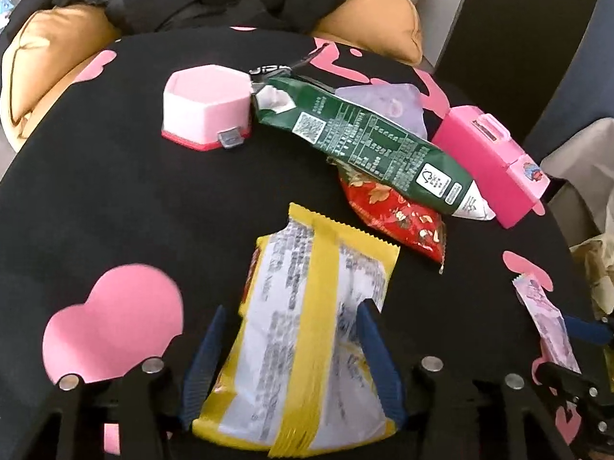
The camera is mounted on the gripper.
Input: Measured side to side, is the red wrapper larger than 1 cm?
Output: Yes
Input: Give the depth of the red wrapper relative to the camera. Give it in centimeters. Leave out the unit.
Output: 15.2
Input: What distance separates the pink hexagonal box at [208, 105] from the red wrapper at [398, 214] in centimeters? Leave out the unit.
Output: 12.7
